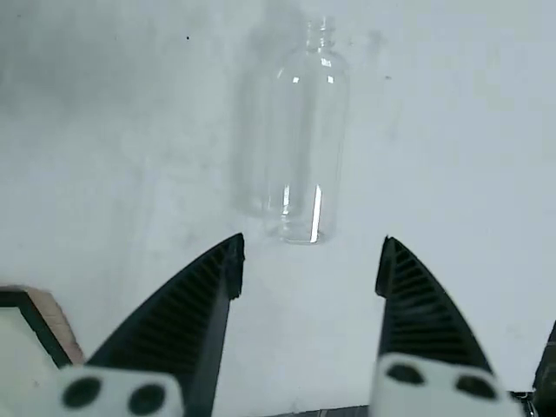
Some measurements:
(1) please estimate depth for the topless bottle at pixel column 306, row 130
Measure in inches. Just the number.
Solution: 8.5
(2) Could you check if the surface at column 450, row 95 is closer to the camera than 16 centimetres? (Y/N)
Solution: N
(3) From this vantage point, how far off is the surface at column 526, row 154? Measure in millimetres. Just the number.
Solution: 272
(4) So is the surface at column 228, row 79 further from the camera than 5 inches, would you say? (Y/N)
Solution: Y
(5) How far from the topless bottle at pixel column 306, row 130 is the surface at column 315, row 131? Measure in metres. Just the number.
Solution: 0.006
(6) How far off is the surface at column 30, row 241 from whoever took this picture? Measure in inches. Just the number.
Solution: 7.2
